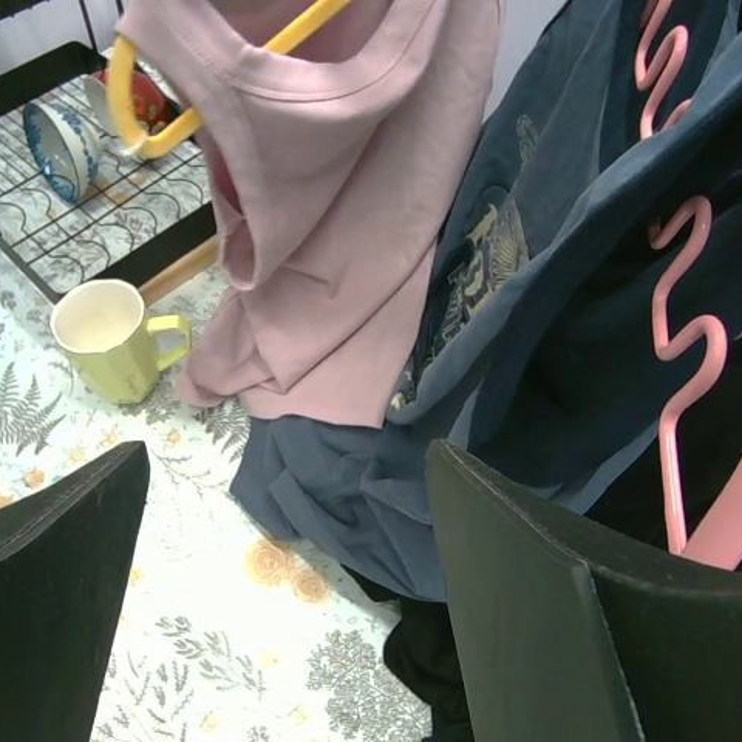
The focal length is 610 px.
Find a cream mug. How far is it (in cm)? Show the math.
Pixel: (102, 331)
Edge pixels: (72, 291), (160, 375)
Apparent size = √((160 − 72)² + (375 − 291)²) = 122 px
Real size ≈ 11.2 cm
Depth = focal length × real size / apparent size = 610 × 11.2 / 122 = 56.0 cm
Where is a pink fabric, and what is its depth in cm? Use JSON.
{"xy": [337, 142], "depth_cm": 38.2}
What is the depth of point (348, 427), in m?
0.49
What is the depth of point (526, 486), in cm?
31.7
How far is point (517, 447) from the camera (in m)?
0.30
